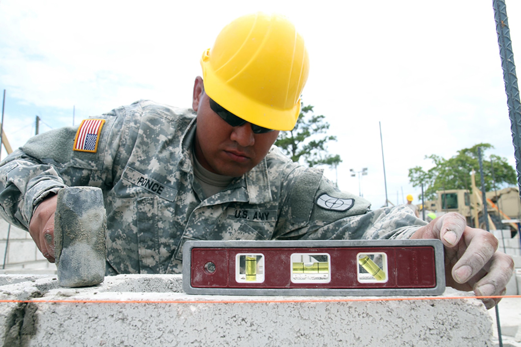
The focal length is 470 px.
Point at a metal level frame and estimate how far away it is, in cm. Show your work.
Location: (308, 245)
Endpoints: (183, 266), (443, 268)
Size in pixels = √((443 - 183)² + (268 - 266)²) = 260 px
True size ≈ 25.2 cm
Depth = focal length · true size / size in pixels = 470 · 25.2 / 260 = 45.6 cm
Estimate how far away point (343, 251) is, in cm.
45.5
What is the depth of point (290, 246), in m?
0.453
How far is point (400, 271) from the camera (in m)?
0.454
